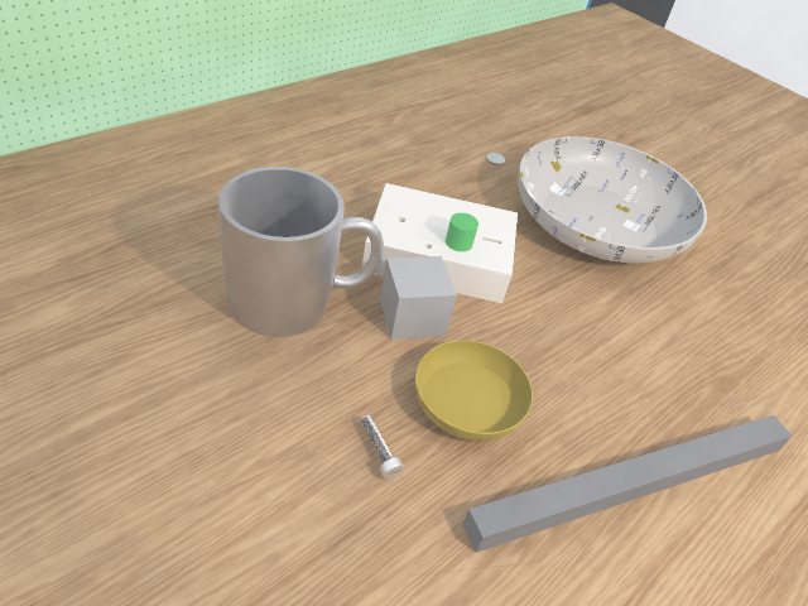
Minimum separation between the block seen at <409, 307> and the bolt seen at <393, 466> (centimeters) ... 8.4 cm
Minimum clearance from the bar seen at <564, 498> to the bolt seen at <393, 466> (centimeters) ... 5.1 cm
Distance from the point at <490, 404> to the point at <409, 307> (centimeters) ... 9.4 cm
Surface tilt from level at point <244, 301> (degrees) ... 86 degrees
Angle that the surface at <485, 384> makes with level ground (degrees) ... 0 degrees
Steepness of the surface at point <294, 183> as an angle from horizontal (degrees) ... 90 degrees
